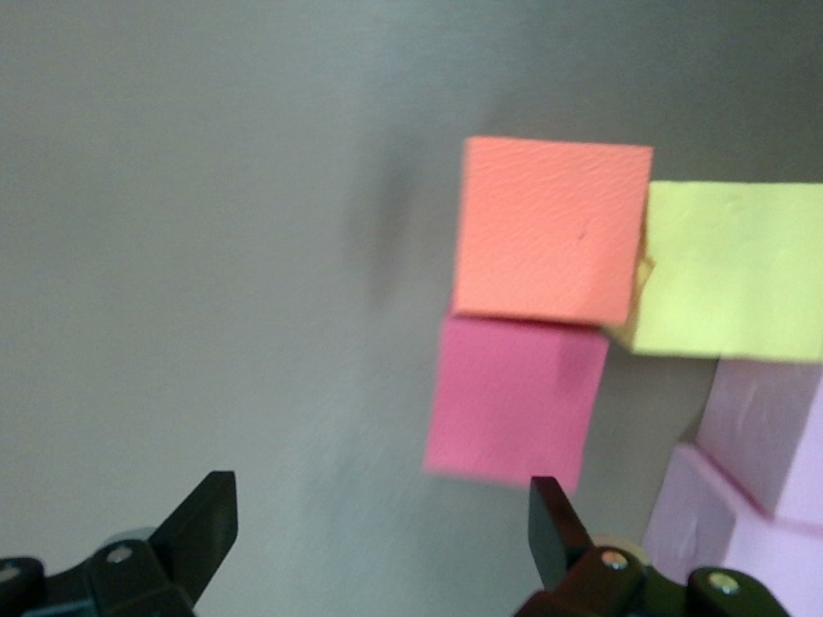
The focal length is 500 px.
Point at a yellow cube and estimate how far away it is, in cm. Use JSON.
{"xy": [733, 270], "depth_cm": 16.4}
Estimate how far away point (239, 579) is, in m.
0.282
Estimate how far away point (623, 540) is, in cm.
22.8
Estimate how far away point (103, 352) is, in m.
0.262
